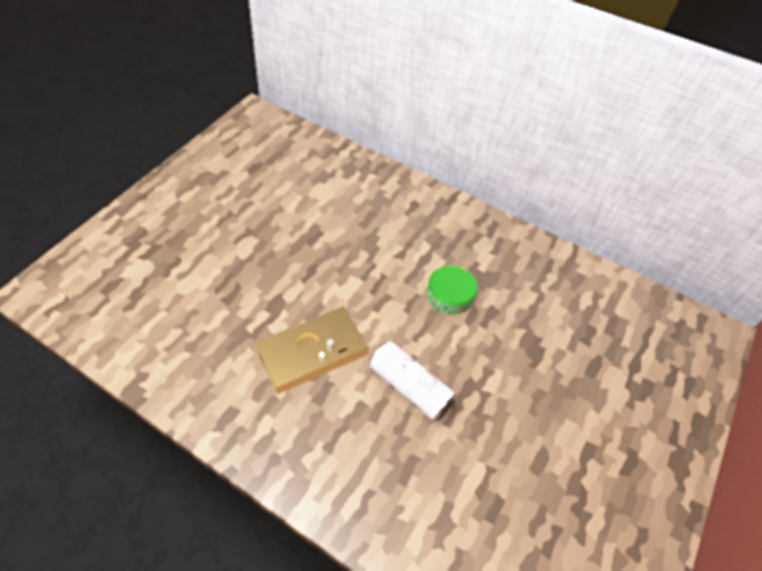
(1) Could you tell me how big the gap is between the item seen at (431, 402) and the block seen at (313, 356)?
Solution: ~1.9 centimetres
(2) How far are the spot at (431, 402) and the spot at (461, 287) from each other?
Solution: ~22.5 centimetres
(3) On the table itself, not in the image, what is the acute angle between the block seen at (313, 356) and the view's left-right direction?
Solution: ~29°
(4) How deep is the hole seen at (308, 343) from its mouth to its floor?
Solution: ~1.0 centimetres
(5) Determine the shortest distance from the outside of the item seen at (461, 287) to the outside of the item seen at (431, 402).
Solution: ~11.6 centimetres
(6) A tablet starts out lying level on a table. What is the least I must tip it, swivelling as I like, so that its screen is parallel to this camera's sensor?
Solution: ~36°
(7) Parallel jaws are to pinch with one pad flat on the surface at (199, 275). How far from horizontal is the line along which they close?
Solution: ~90°
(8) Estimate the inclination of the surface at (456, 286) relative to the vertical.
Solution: ~90°
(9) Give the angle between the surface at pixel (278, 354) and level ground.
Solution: ~0°
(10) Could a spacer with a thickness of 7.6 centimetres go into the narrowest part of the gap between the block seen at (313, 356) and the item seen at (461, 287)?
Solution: Yes
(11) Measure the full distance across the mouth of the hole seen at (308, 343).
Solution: ~3.6 centimetres
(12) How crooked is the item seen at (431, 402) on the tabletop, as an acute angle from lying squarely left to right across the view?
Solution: ~41°
